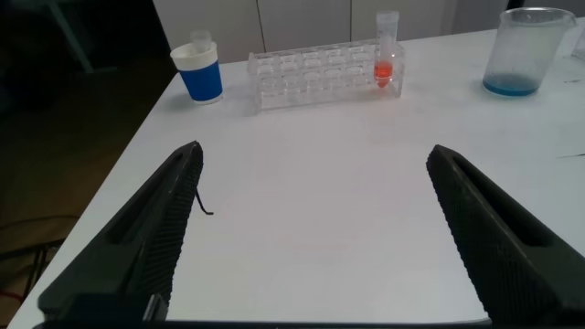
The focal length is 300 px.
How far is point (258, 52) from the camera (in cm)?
135.2
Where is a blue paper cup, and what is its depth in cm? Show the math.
Location: (197, 67)
Edge pixels: (192, 46), (200, 103)
Size in the image = √((200 - 192)² + (103 - 46)²) = 58 px
Real size ≈ 10.0 cm
Distance = focal length · real size / size in the image = 300 · 10.0 / 58 = 51.7 cm
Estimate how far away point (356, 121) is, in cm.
43.4
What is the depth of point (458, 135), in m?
0.380
